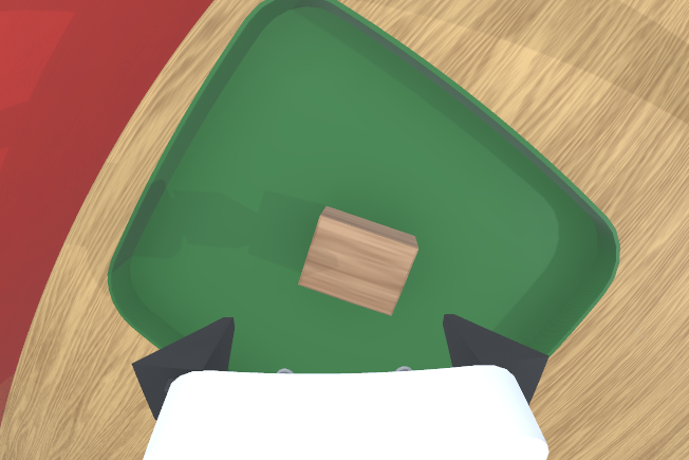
To reach the tray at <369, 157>, the hand has to go right.
To be level with the tray, the gripper must still advance 7.8 cm.
For the fingertips to be even with the block, the arm must advance 4.4 cm.
With the gripper as reference, the block sits to the right.
The forward distance from the fingertips along the gripper's pointing direction to the point at <476, 284> is 5.7 cm.
Relative to the end effector, the point at <476, 284> falls on the right.
To point right at the tray, the image-frame shift for the gripper is up.
For the fingers to line up with the point at <142, 221>, the hand should shift 11.9 cm left.
